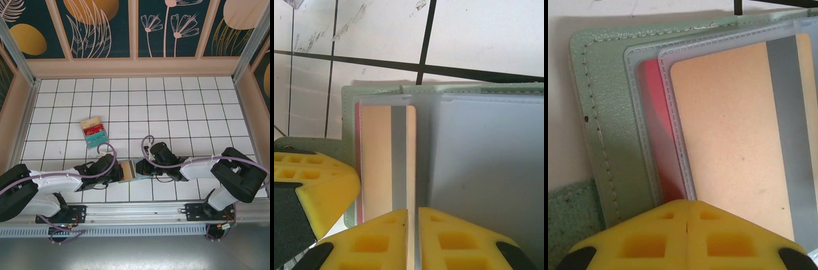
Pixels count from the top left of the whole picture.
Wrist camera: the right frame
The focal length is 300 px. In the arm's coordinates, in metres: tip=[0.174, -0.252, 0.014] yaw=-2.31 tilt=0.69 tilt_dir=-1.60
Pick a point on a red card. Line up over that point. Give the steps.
Red card: pixel (658, 128)
Where the gripper would land: (676, 208)
Offset right in the picture ≈ -0.011 m
Offset up in the picture ≈ 0.028 m
Picture right, in the arm's axes = (cos(yaw), sin(yaw)) = (cos(-2.31), sin(-2.31)) = (-0.674, -0.739)
Picture up, in the arm's axes = (-sin(yaw), cos(yaw)) = (0.739, -0.674)
Move = offset right × picture right + offset up × picture up = -0.011 × (-0.674, -0.739) + 0.028 × (0.739, -0.674) = (0.028, -0.011) m
Goal = tip + move = (0.174, -0.252) + (0.028, -0.011) = (0.202, -0.263) m
Distance to move = √(0.028² + (-0.011)²) = 0.030 m
Already lined up (within 0.02 m)? 0.030 ≥ 0.02, so no
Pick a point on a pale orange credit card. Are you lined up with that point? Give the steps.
Pale orange credit card: pixel (736, 135)
Where the gripper would land: (676, 208)
Offset right in the picture ≈ 0.018 m
Offset up in the picture ≈ 0.025 m
Picture right, in the arm's axes = (cos(yaw), sin(yaw)) = (cos(-2.31), sin(-2.31)) = (-0.674, -0.739)
Picture up, in the arm's axes = (-sin(yaw), cos(yaw)) = (0.739, -0.674)
Move = offset right × picture right + offset up × picture up = 0.018 × (-0.674, -0.739) + 0.025 × (0.739, -0.674) = (0.006, -0.030) m
Goal = tip + move = (0.174, -0.252) + (0.006, -0.030) = (0.180, -0.282) m
Distance to move = √(0.006² + (-0.030)²) = 0.031 m
Lined up (within 0.02 m)? 0.031 ≥ 0.02, so no
